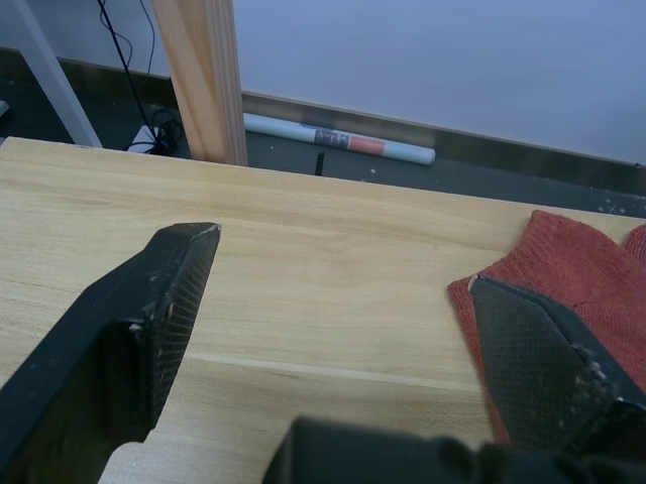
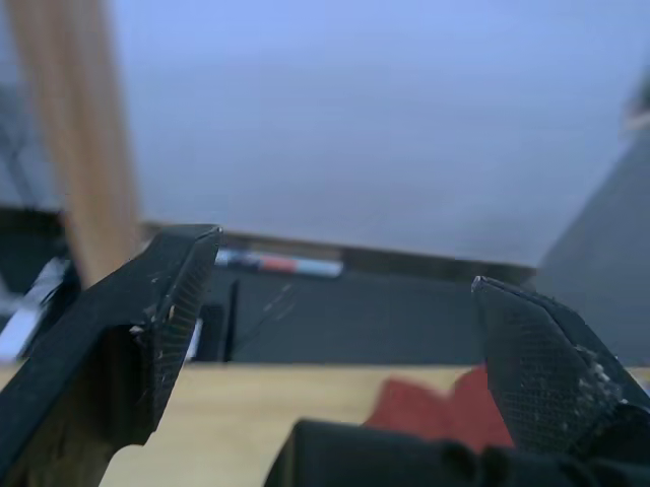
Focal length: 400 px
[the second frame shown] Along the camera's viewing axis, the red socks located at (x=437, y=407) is 25.7 centimetres out.
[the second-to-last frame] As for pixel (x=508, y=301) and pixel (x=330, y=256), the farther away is pixel (x=330, y=256).
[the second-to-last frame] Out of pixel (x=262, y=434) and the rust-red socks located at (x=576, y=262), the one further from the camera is the rust-red socks located at (x=576, y=262).
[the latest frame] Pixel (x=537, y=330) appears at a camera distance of 7.6 centimetres.
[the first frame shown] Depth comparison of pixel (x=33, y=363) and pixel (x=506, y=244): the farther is pixel (x=506, y=244).
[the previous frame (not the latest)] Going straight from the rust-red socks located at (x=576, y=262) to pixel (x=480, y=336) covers 10.6 centimetres.
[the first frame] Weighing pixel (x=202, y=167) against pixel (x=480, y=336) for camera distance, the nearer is pixel (x=480, y=336).
